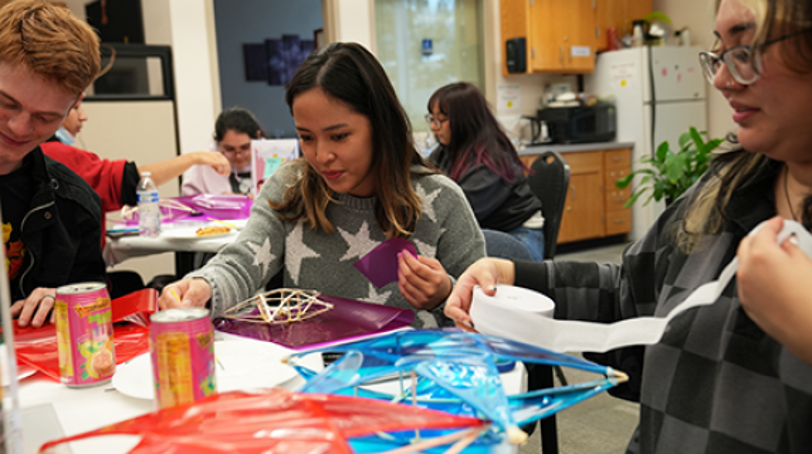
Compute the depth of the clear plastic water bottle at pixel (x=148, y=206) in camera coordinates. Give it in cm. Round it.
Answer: 248
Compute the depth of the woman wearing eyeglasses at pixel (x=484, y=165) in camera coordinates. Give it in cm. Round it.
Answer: 281
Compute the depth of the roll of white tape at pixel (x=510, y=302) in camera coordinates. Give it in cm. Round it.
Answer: 118
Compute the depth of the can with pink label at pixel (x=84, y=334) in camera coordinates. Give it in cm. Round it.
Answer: 122
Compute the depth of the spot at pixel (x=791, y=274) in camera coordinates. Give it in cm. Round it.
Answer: 96
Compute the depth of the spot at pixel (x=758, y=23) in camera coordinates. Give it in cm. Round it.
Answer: 107
